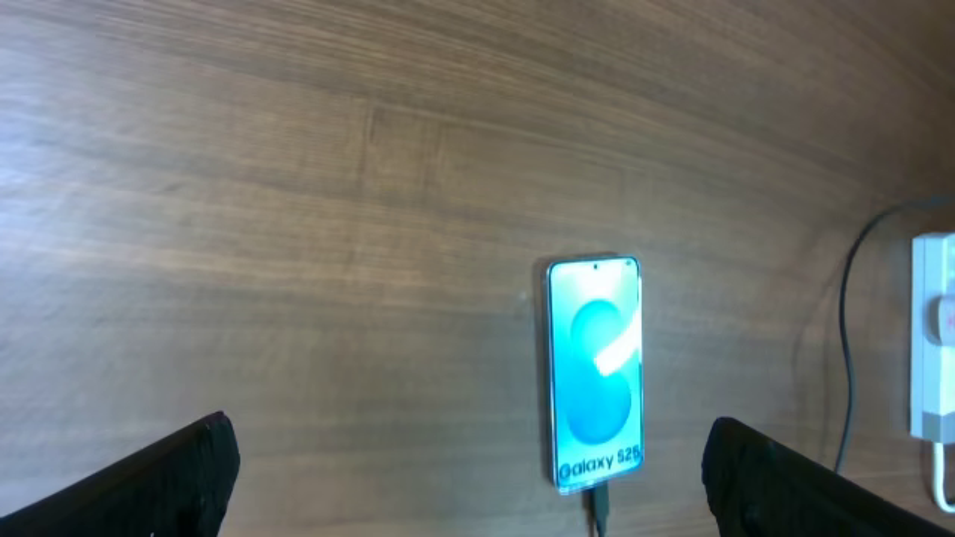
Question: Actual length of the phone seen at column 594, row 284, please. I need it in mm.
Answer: 146mm

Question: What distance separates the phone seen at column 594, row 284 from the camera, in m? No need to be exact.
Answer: 0.31m

